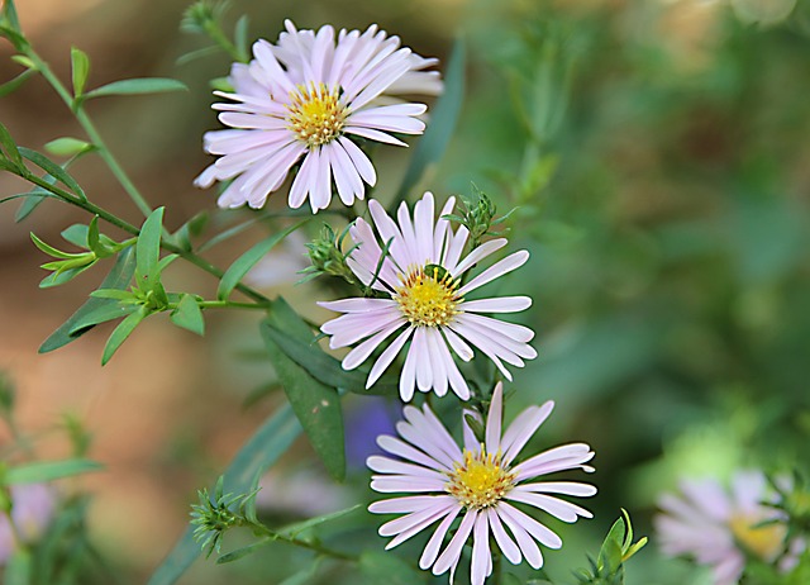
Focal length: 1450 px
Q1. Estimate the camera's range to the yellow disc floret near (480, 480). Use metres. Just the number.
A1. 0.169

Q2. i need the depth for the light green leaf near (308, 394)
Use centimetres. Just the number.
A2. 17.6

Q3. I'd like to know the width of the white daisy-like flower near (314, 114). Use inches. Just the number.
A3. 1.2

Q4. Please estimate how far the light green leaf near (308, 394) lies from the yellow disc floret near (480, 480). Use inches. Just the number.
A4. 0.9

